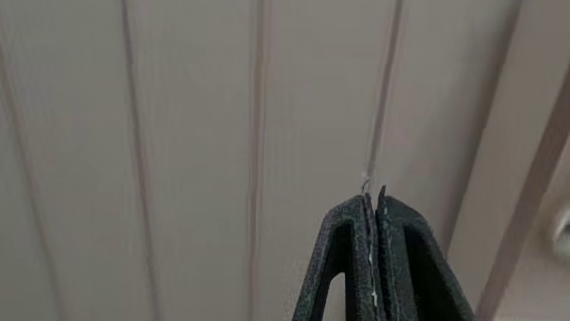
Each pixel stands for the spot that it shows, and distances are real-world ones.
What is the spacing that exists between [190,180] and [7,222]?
0.758 ft

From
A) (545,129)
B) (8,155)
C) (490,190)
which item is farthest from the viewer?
(8,155)

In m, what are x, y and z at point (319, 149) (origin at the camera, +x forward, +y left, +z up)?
(0.700, -0.035, 0.009)

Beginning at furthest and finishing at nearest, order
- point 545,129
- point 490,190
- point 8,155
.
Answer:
1. point 8,155
2. point 490,190
3. point 545,129

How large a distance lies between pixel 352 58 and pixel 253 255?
278 mm

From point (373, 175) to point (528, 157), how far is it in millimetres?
252

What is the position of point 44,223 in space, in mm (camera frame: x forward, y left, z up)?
(774, 282, -75)

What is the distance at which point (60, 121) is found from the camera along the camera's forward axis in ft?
2.287

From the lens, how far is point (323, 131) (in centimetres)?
68.7

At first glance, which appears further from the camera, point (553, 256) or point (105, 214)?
point (105, 214)

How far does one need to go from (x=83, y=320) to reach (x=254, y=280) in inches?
9.66

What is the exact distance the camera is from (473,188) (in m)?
0.651

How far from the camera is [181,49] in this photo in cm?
64.5

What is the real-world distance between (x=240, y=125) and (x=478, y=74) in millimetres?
242

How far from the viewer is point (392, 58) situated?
0.637 meters

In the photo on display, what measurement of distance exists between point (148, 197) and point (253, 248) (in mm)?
137

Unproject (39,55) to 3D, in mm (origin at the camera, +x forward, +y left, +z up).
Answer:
(656, 236, 98)

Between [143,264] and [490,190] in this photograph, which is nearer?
[490,190]

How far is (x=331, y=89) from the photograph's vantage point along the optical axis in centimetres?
66.0

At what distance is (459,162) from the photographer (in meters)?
0.695

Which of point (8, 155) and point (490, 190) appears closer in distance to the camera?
point (490, 190)

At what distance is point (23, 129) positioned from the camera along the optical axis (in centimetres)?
70.4

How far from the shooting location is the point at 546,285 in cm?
61.7
